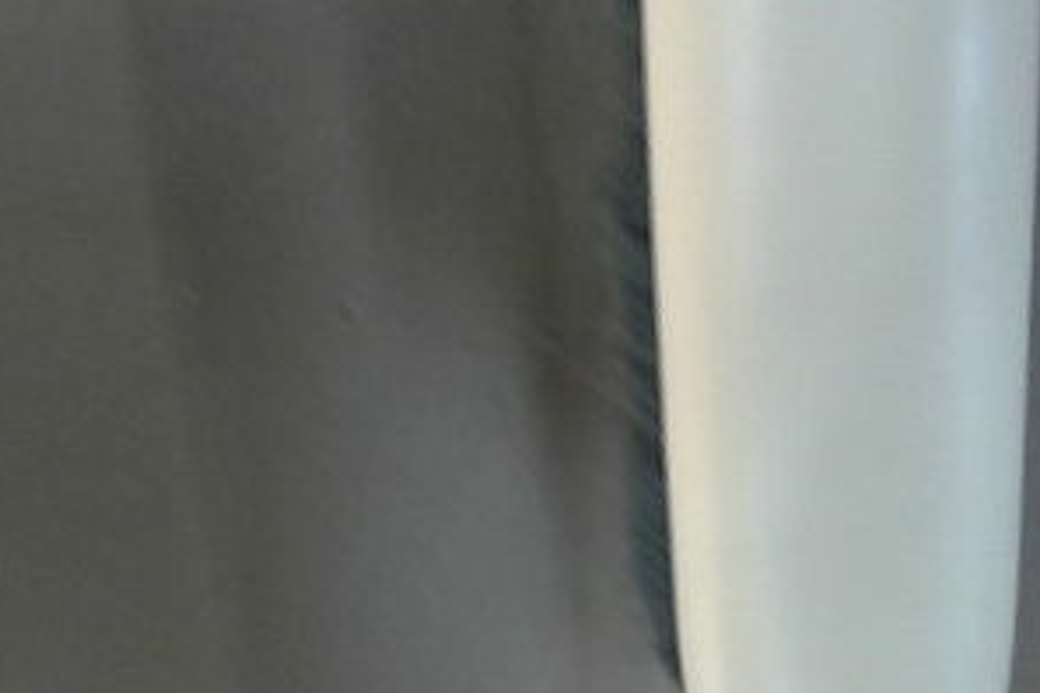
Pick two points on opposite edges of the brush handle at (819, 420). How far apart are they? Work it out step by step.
True size ≈ 3.8 cm
Opposite edges: (663, 420), (1024, 420)
Apparent size = 1024 - 663 = 361 px
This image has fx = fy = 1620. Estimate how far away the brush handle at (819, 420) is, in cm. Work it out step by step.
Distance = focal length * true size / apparent size = 1620 * 3.8 / 361 = 17.1 cm
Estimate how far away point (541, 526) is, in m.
0.22
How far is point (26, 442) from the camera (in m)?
0.21
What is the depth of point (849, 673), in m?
0.18
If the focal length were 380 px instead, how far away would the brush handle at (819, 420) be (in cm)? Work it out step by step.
Distance = focal length * true size / apparent size = 380 * 3.8 / 361 = 4.0 cm
